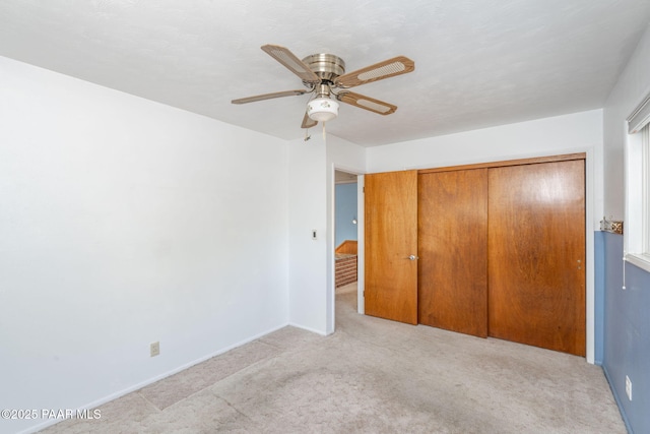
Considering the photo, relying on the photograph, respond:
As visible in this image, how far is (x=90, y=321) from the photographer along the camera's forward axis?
2217 millimetres

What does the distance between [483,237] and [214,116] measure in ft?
10.2

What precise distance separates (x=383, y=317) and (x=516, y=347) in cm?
150

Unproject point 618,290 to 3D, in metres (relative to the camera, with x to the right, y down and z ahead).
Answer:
(2.17, 0.54, 2.28)

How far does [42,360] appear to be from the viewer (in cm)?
201

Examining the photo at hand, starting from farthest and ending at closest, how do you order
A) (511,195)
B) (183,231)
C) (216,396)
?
(511,195), (183,231), (216,396)

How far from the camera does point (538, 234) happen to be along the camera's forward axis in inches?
123

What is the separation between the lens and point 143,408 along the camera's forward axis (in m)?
2.21

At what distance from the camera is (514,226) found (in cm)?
327

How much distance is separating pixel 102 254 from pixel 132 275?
0.28 m

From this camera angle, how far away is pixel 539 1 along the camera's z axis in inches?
54.6

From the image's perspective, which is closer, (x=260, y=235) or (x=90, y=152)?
(x=90, y=152)

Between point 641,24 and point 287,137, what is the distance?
297 centimetres

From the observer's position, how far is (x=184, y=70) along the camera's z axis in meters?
2.02

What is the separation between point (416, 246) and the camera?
3811 millimetres

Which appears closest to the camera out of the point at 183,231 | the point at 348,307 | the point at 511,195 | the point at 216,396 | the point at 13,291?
the point at 13,291

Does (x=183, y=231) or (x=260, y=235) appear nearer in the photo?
(x=183, y=231)

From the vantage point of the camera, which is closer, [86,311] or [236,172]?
[86,311]

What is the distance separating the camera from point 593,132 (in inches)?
111

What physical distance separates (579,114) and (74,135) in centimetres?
419

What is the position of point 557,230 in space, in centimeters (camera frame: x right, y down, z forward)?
(229, 13, 304)

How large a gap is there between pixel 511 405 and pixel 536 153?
2306 mm

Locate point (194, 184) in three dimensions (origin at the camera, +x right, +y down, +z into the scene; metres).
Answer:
(-1.22, -0.30, 2.88)
